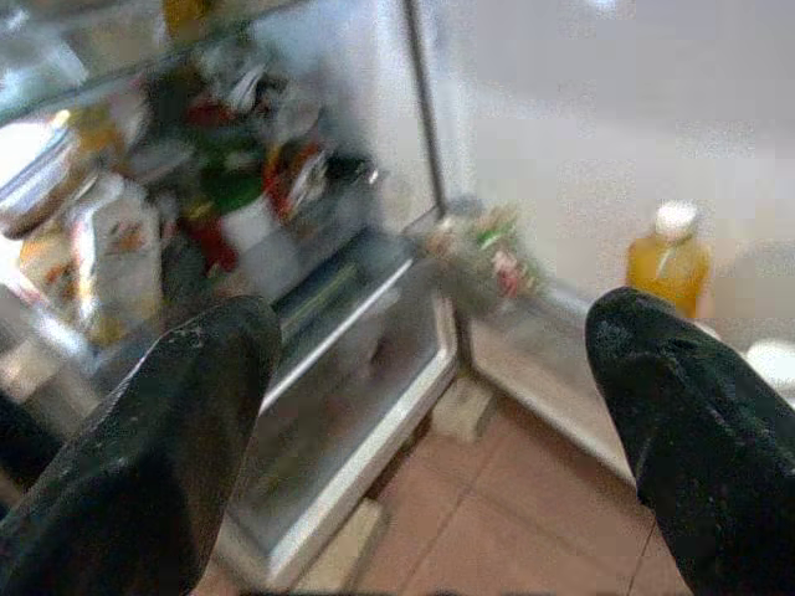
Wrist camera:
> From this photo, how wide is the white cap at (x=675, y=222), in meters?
0.030 m.
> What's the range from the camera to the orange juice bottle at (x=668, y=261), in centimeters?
42.0 cm.
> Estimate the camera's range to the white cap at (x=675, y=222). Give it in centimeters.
40.4 cm.
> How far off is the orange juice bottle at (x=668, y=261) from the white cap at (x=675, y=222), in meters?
0.034 m.
